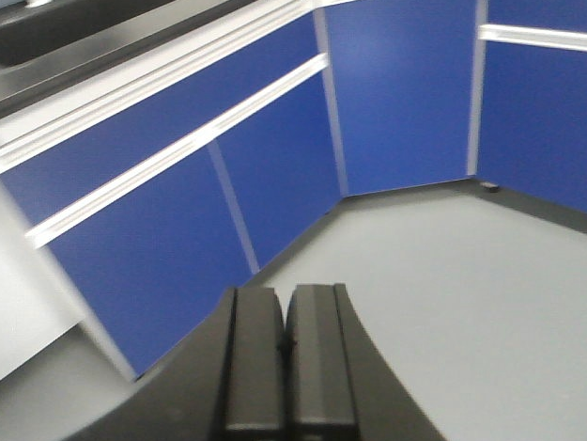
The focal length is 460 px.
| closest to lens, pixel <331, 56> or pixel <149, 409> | pixel <149, 409> |
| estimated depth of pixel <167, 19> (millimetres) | 863 |
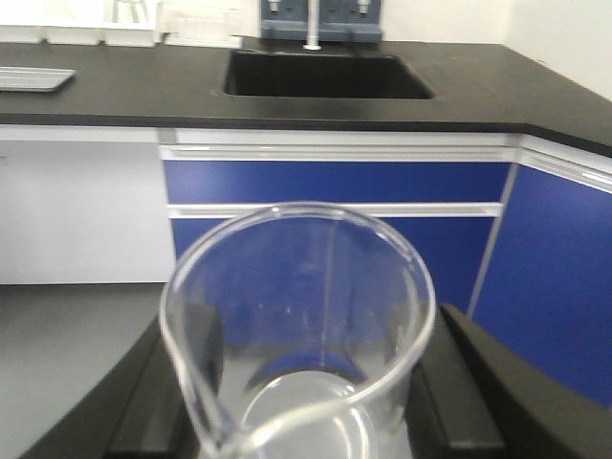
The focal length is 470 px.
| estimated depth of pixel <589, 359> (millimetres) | 1113 |
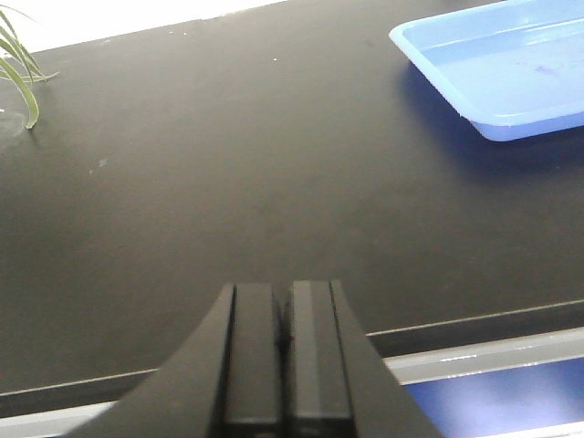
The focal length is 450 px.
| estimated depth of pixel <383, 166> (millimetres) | 361 |
